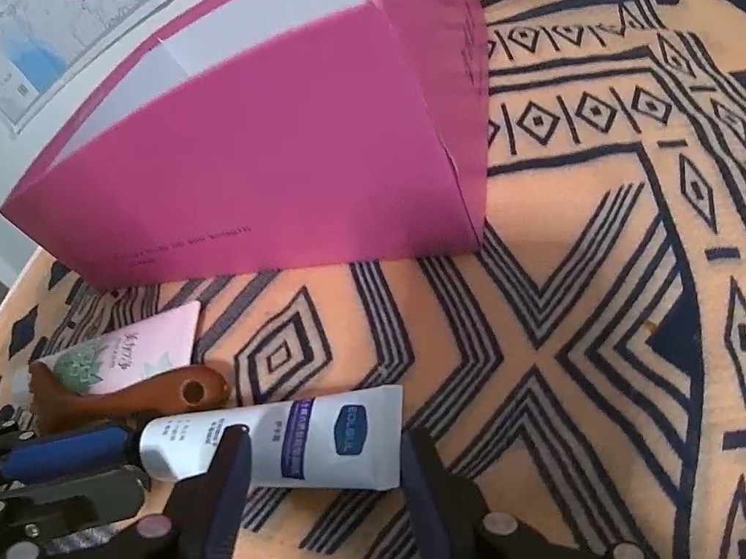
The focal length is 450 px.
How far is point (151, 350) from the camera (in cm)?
21.6
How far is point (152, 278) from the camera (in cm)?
27.1
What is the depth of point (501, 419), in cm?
12.7
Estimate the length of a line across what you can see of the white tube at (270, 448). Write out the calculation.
Real size: about 2.7 cm
Opposite edges: (270, 403), (270, 487)
Apparent size = 487 - 403 = 84 px
